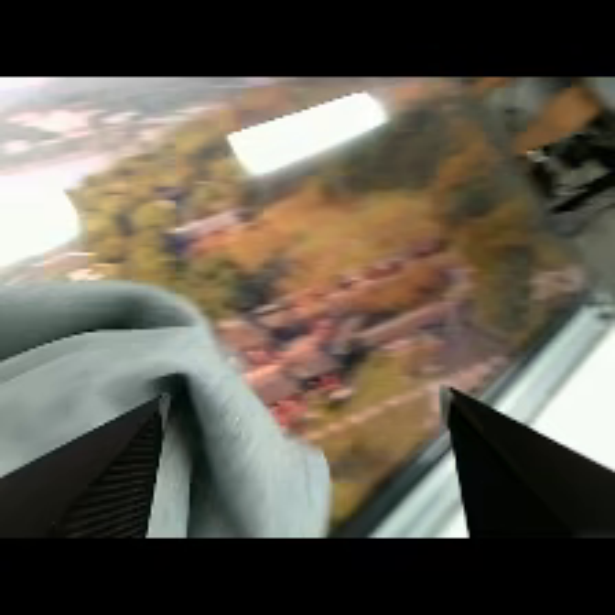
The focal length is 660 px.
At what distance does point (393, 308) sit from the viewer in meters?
0.669

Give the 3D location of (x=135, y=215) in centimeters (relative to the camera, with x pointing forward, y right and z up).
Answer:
(54.0, -12.3, 8.4)

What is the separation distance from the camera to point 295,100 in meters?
0.686

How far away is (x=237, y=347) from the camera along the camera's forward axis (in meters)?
0.553

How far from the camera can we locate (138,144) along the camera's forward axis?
0.563 metres

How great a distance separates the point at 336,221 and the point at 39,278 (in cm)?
30.2

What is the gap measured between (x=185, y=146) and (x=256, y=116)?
0.097 m

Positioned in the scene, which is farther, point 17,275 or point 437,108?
point 437,108

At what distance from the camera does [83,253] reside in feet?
1.656

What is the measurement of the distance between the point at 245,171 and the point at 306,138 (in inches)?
3.73

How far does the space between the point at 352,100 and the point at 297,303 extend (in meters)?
0.273

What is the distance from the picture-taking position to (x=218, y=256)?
0.572 m

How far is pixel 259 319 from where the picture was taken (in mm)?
574

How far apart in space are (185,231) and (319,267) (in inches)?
5.52

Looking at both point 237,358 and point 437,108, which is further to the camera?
point 437,108

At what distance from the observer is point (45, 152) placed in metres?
0.513

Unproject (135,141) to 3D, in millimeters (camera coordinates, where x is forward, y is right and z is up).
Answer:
(562, -128, 151)

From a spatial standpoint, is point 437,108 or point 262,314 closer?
point 262,314

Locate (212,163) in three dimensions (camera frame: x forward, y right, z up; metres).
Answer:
(0.601, -0.067, 0.141)

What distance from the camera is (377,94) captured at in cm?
76.2

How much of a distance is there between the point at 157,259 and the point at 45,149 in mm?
120
